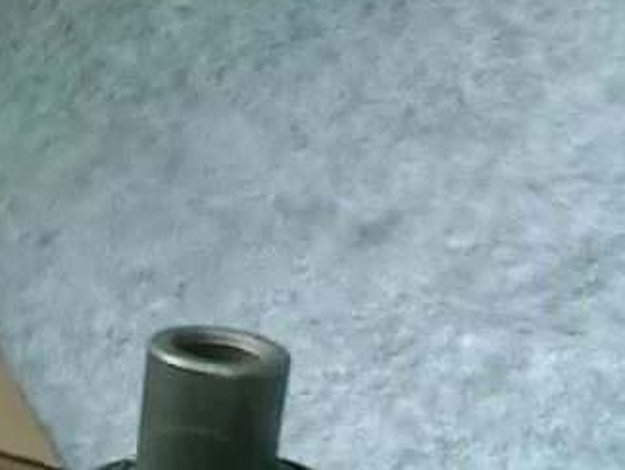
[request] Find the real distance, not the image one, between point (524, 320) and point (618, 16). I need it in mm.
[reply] Roughly 80mm.
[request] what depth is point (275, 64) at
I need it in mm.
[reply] Roughly 255mm.
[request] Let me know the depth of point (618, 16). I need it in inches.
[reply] Roughly 9in.
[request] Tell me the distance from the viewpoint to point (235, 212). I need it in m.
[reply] Roughly 0.24m.
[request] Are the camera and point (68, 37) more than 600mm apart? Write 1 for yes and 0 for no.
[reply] 0
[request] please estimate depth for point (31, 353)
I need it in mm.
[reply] Roughly 248mm.
